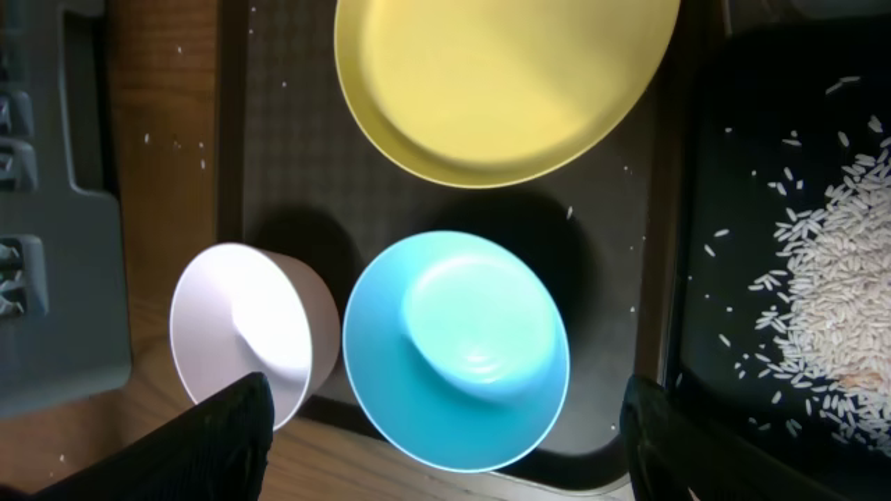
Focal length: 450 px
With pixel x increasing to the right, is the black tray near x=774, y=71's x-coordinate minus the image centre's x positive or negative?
Positive
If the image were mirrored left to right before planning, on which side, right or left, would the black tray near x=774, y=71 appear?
Left
